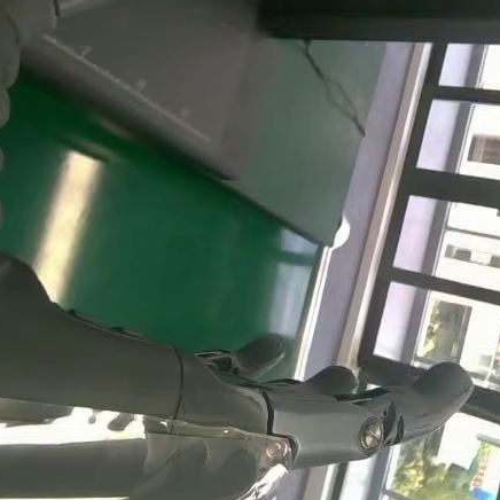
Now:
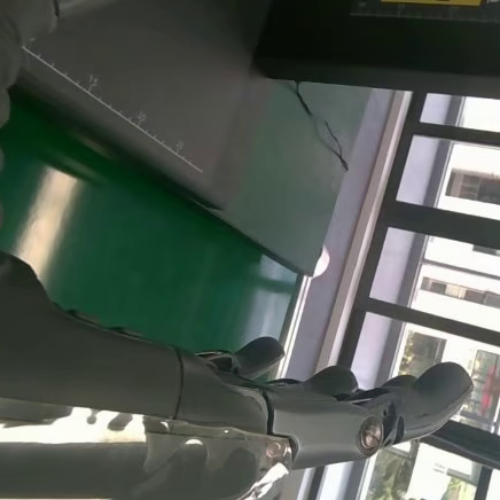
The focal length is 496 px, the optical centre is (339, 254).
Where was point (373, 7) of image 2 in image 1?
out of view
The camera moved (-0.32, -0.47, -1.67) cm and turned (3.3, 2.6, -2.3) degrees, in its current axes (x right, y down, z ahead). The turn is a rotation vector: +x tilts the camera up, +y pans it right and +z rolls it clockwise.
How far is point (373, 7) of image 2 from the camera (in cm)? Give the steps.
Match in image 1: out of view, so can't triangulate
Depth by eye ≈ 46.6 cm
